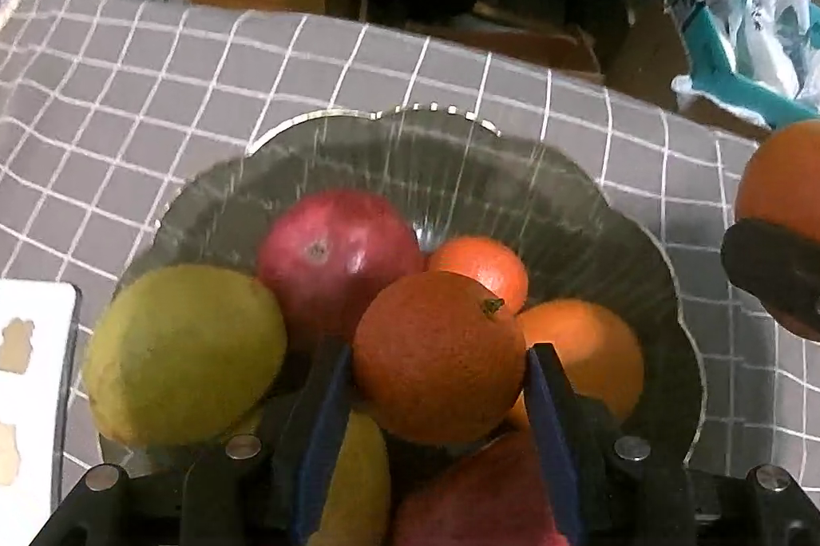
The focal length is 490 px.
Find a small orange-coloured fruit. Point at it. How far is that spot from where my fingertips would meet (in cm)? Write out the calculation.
Where the fingertips would meet: pixel (434, 355), depth ≈ 13.1 cm
Small orange-coloured fruit: pixel (485, 259), depth ≈ 20.5 cm
Forward = object depth − fingertip depth = 20.5 − 13.1 = 7.4 cm
Right of the fingertips ≈ 2.1 cm
Down from the fingertips ≈ -2.1 cm
Distance = √(forward² + right² + down²) = √(7.4² + 2.1² + (-2.1)²) = 8.0 cm
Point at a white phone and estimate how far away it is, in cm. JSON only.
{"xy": [19, 328], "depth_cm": 18.1}
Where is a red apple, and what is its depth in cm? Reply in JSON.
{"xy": [338, 245], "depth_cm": 18.0}
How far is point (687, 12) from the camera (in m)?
0.46
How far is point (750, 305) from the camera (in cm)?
23.3
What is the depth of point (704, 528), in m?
0.06
